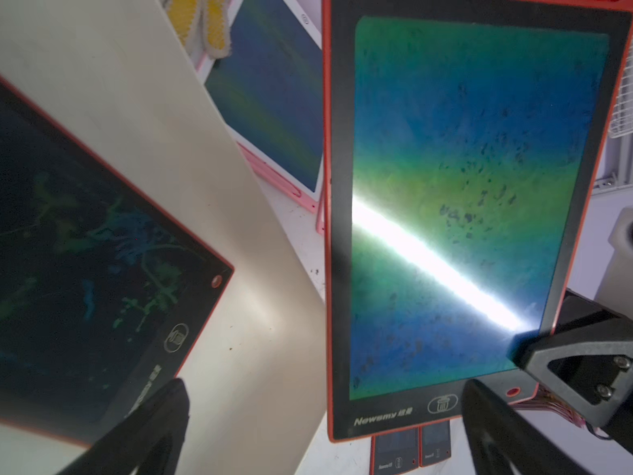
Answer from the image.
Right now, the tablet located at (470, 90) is 13 centimetres from the gripper tips.
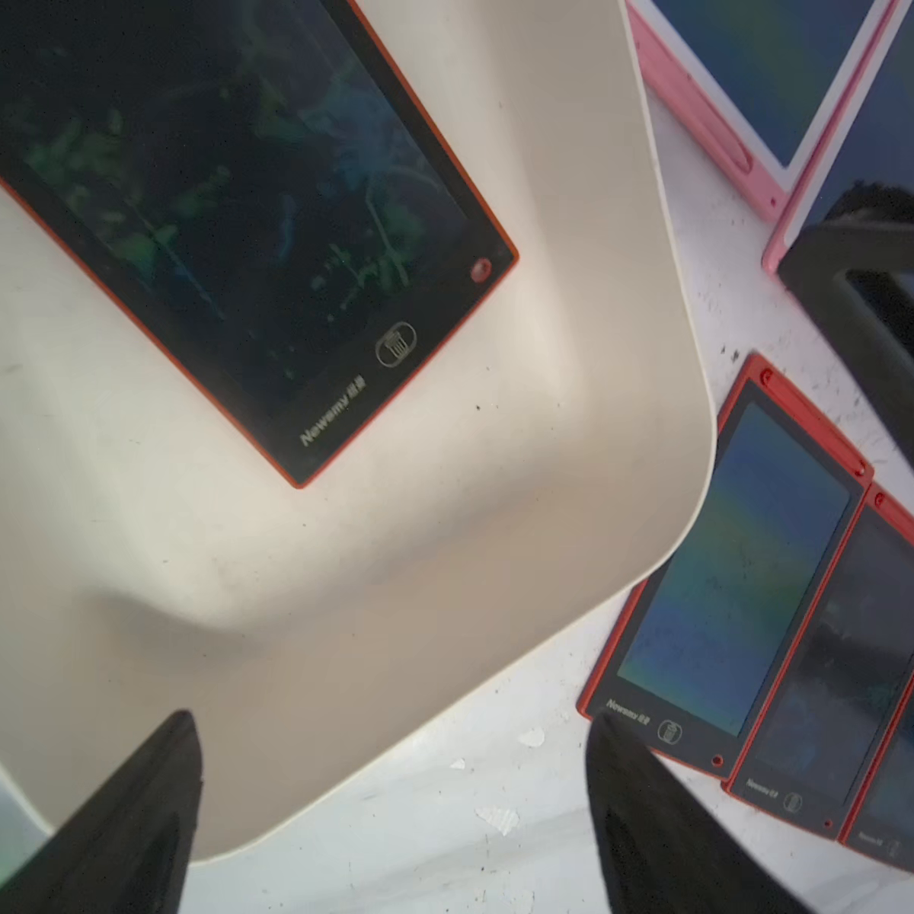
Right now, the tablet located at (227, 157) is 19 centimetres from the gripper tips.
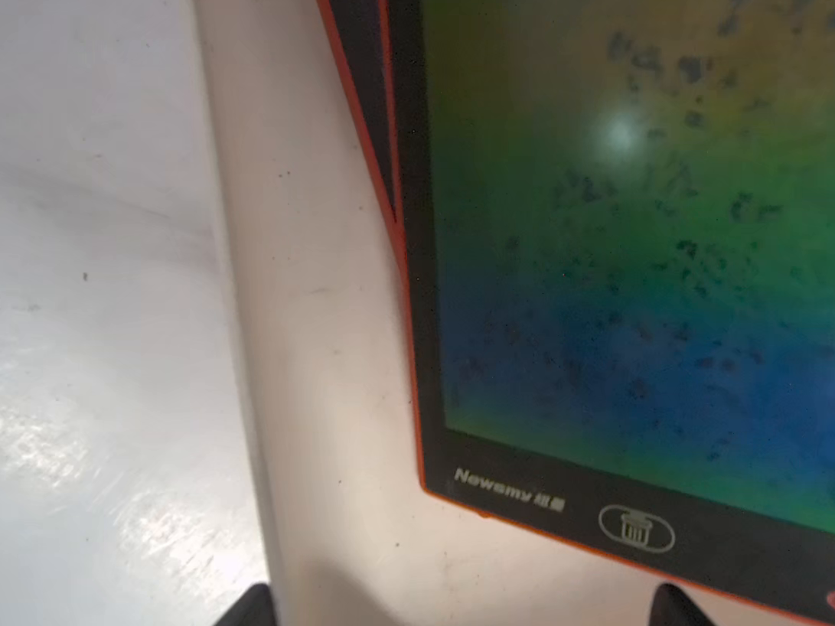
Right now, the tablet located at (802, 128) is 10 centimetres from the gripper tips.
